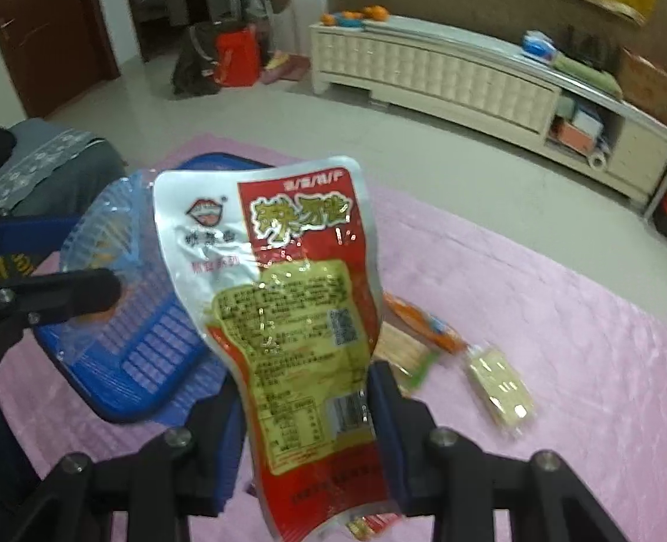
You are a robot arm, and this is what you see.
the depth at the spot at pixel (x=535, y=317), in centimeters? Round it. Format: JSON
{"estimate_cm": 38}
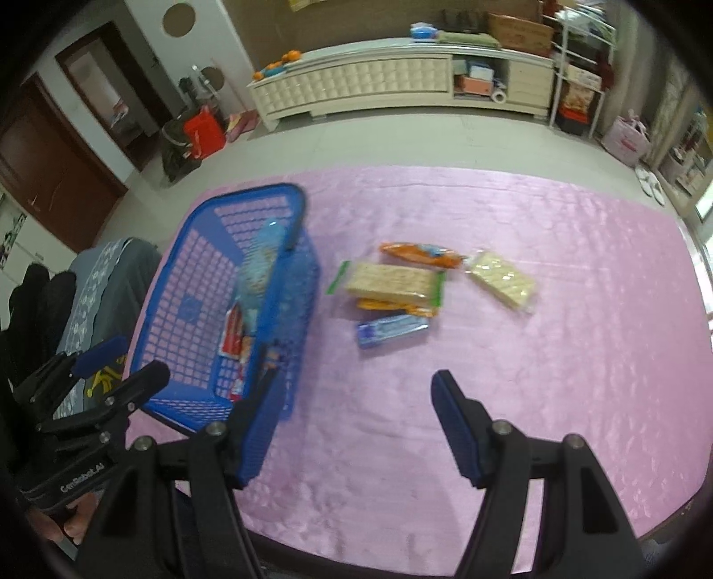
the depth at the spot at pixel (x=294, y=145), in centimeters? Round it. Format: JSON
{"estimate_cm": 127}
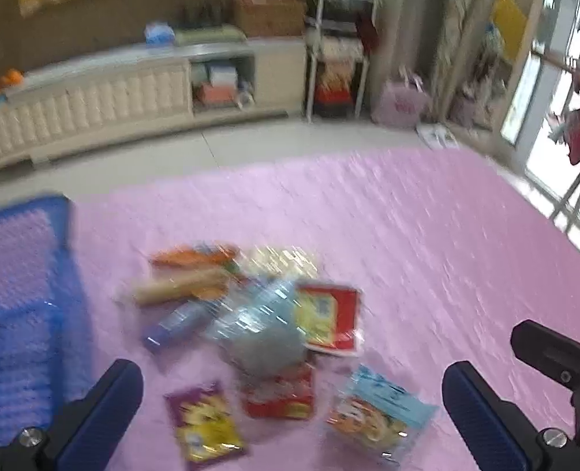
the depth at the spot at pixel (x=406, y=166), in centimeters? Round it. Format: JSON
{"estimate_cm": 61}
